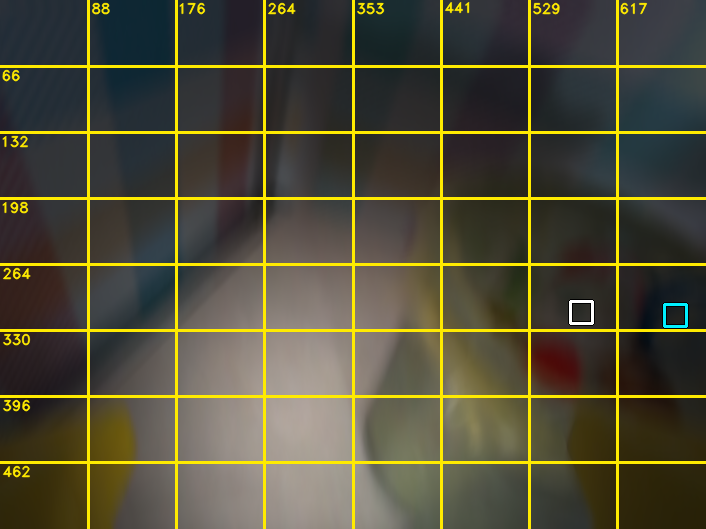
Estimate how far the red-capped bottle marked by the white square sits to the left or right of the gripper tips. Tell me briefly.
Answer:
For the red-capped bottle marked by the white square: 14.4 centimeters to the right.
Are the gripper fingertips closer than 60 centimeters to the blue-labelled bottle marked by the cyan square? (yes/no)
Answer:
Yes.
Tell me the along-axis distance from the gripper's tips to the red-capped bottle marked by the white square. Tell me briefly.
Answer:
The red-capped bottle marked by the white square is 15.6 centimeters ahead.
